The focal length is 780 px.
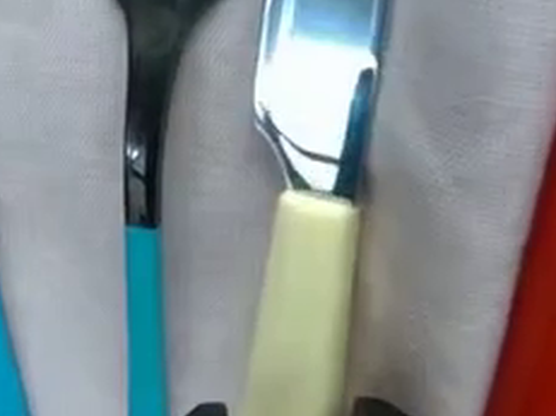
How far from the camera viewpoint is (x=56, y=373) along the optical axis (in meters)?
0.13

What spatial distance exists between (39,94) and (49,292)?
0.102 feet

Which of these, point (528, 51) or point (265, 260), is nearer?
point (528, 51)

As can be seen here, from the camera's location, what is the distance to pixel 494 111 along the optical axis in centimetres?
8.6

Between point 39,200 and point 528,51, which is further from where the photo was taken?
point 39,200

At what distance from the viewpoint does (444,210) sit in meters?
0.09

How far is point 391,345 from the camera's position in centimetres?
9.9

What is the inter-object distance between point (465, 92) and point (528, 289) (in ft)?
0.08

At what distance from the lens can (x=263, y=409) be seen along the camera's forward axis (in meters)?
0.11

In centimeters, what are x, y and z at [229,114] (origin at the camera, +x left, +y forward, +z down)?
(0.6, 10.3, -1.2)

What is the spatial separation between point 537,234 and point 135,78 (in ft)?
0.18

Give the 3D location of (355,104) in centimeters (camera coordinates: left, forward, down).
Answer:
(-0.9, 9.5, -1.2)

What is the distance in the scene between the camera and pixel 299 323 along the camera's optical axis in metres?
0.10

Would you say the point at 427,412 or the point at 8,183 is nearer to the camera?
the point at 427,412

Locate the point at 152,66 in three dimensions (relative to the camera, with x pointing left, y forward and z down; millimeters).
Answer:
(17, 106, -19)

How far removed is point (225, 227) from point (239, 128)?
0.044 ft

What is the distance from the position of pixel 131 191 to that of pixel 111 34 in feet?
0.07

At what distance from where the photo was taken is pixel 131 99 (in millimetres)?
108

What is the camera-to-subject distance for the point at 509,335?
9.2 centimetres

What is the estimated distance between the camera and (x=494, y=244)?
89 mm

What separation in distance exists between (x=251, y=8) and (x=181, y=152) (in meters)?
0.02
